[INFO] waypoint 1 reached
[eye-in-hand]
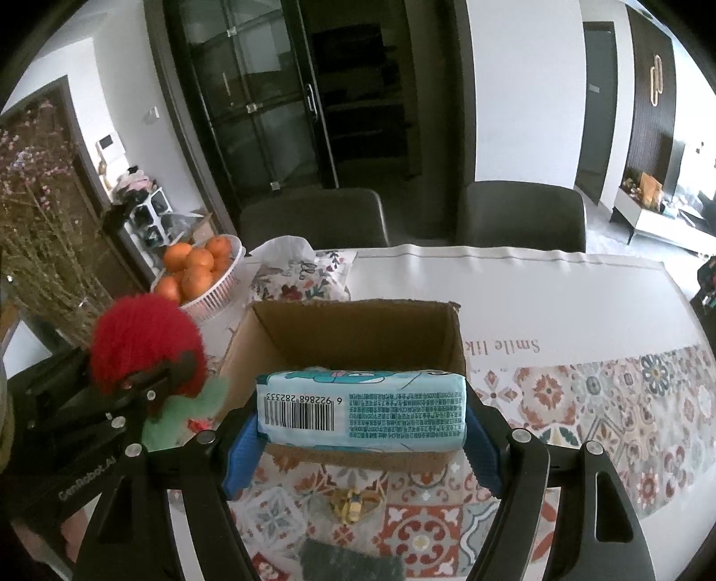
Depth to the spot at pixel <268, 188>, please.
approx. 150.0 cm
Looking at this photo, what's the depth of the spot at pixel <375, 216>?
approx. 58.1 cm
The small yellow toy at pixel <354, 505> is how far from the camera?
approx. 25.5 cm
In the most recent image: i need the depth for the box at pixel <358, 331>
approx. 32.0 cm
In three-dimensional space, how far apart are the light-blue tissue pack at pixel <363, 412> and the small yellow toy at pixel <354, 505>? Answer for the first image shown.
approx. 25.7 cm
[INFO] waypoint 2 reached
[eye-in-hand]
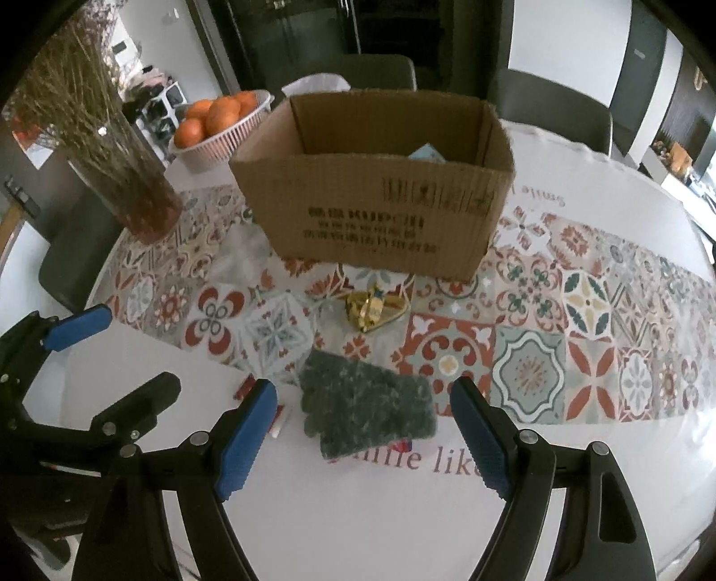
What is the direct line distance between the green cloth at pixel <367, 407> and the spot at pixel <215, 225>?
approx. 36.3 cm
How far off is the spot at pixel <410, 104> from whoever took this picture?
approx. 23.8 cm
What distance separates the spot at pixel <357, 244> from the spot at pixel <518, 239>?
approx. 21.2 cm
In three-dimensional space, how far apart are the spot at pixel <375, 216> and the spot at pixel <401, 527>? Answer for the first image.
approx. 56.8 cm
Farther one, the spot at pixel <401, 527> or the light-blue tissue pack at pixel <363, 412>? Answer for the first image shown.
the spot at pixel <401, 527>
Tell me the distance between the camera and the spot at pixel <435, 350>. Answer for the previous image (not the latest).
approx. 32.7 cm
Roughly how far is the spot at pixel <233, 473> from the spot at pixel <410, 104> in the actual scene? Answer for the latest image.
approx. 33.6 cm
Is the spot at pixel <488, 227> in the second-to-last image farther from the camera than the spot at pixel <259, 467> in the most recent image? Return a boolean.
true
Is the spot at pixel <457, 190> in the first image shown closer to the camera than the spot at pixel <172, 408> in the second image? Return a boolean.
false
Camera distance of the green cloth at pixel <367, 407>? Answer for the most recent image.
approx. 20.5 cm
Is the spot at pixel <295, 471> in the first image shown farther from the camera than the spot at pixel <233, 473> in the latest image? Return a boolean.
true
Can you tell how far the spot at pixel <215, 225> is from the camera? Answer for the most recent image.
approx. 38.3 cm
